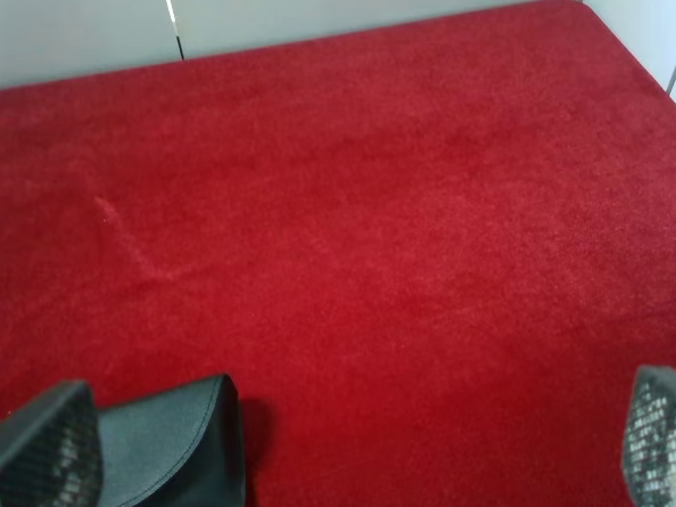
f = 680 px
How far is it from the spot at pixel column 252, row 76 over to the spot at pixel column 137, row 221, in centimetres?
18.8

Of the spot at pixel column 262, row 137 and the spot at pixel column 204, row 488, which is a longer way from the camera?
spot at pixel column 262, row 137

What distance is the spot at pixel column 252, row 76 from the camera at, in centimetres?
62.3

how far away is the spot at pixel column 555, row 38 from the spot at pixel column 147, row 236
Measure in centimetres.
40.5

Which of the spot at pixel column 147, row 236 and the spot at pixel column 555, row 430 is the camera farther from?
spot at pixel column 147, row 236

